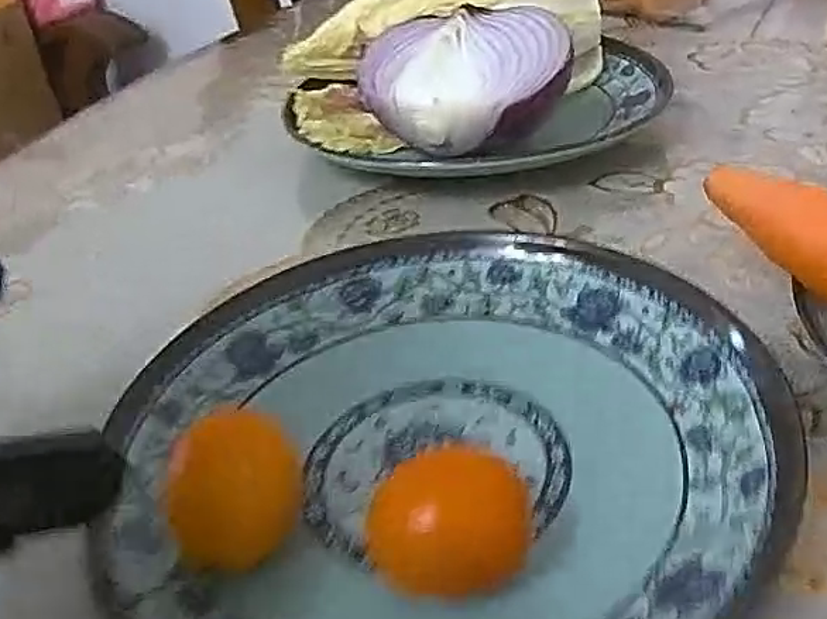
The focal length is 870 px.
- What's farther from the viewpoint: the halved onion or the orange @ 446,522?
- The halved onion.
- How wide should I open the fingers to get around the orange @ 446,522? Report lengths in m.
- Approximately 0.034 metres.
